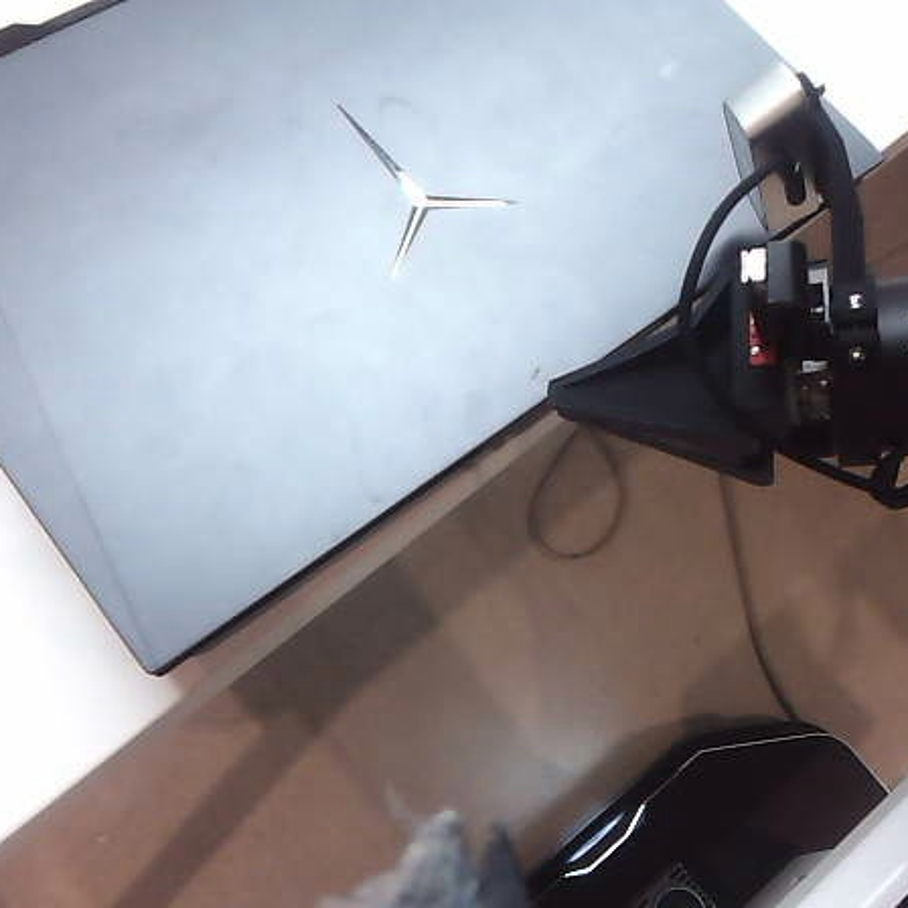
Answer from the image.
(1) How far are the gripper fingertips from the lid located at 256,347 in centimetres?
Solution: ~28.8 cm.
